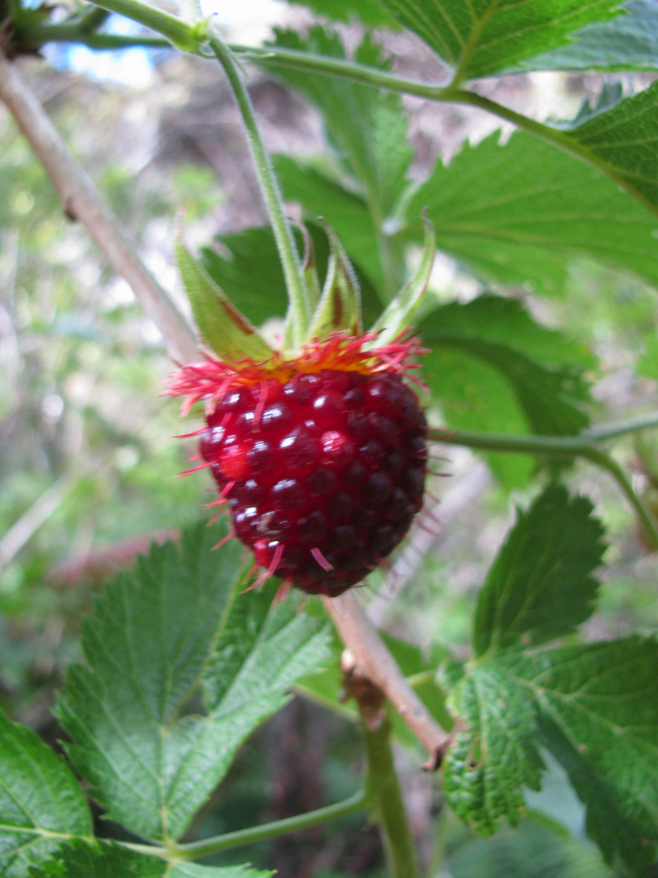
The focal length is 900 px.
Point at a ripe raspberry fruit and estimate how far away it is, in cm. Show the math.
Position in the image: (316, 459)
Edge pixels: (281, 366), (361, 579)
Size in the image = √((361 - 281)² + (579 - 366)²) = 228 px
Physical size ≈ 2.0 cm
Depth = focal length × physical size / size in the image = 900 × 2.0 / 228 = 7.9 cm
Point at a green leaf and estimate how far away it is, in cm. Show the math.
Position in the image: (161, 682)
Edge pixels: (135, 830), (201, 524)
Size in the image = √((201 - 135)² + (830 - 524)²) = 313 px
Physical size ≈ 3.5 cm
Depth = focal length × physical size / size in the image = 900 × 3.5 / 313 = 10.1 cm
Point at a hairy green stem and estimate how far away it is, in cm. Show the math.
Position in the image: (269, 195)
Edge pixels: (214, 34), (301, 342)
Size in the image = √((301 - 214)² + (342 - 34)²) = 320 px
Physical size ≈ 2.8 cm
Depth = focal length × physical size / size in the image = 900 × 2.8 / 320 = 7.9 cm
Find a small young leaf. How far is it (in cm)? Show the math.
Position in the image: (541, 574)
Edge pixels: (480, 655), (583, 497)
Size in the image = √((583 - 480)² + (655 - 497)²) = 189 px
Physical size ≈ 2.3 cm
Depth = focal length × physical size / size in the image = 900 × 2.3 / 189 = 11.0 cm
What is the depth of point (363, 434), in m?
0.079
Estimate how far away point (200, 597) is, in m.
0.103
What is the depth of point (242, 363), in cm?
8.3
